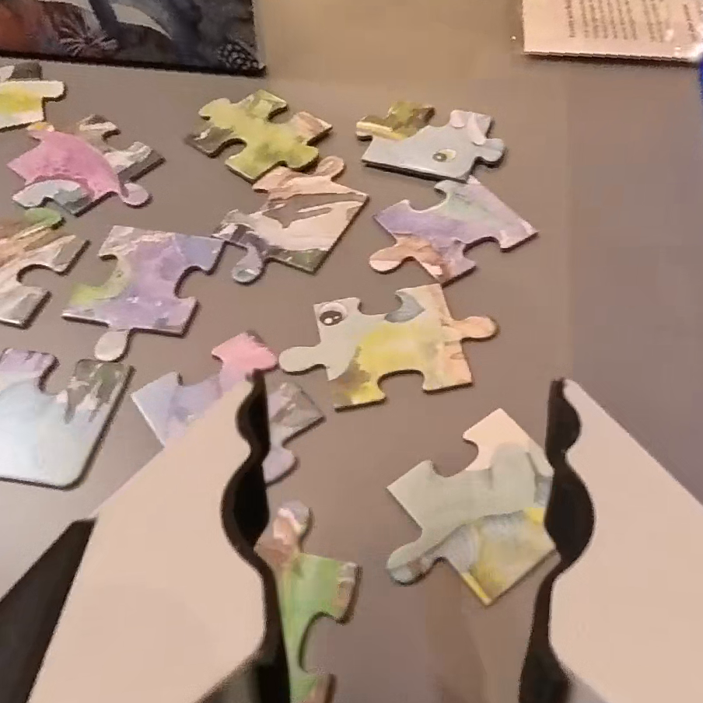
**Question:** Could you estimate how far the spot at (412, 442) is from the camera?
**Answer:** Around 7.7 inches.

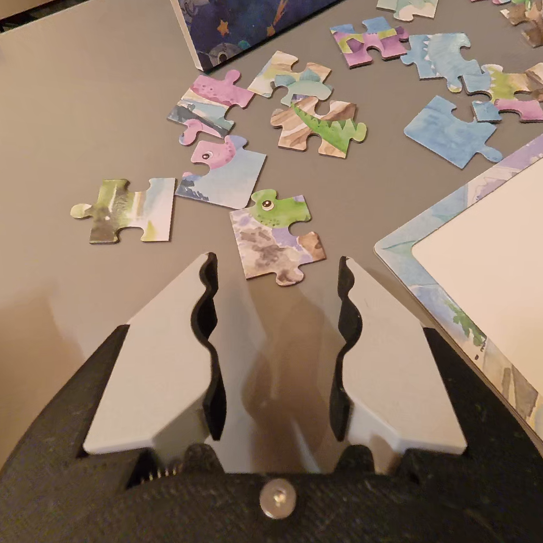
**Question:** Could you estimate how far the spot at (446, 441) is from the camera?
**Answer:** Around 2.3 inches.

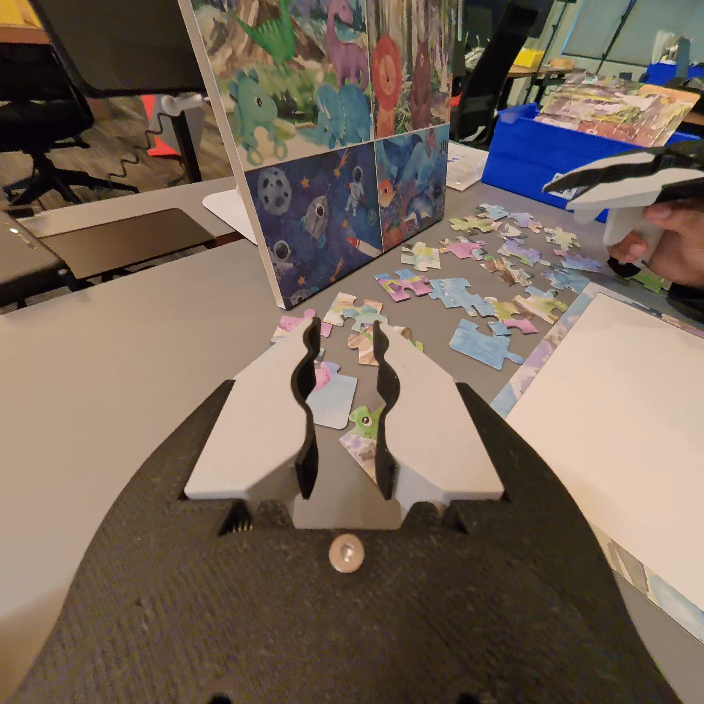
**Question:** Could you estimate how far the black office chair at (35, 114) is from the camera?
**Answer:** Around 50.0 inches.

